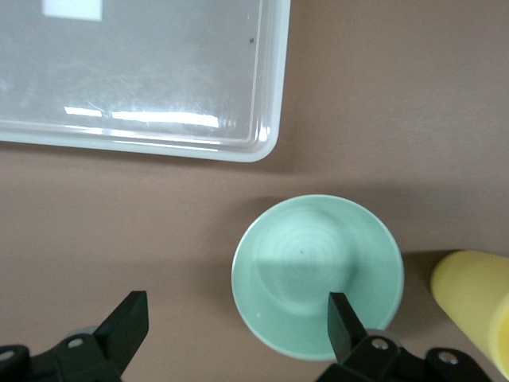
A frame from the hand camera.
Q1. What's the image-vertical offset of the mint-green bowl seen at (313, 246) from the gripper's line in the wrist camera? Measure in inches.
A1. Up 0.4 inches.

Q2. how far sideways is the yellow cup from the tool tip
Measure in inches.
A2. Right 6.4 inches.

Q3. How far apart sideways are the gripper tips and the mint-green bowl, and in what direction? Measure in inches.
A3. Right 2.3 inches.

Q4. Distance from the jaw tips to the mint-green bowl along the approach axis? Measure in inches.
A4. 3.7 inches.

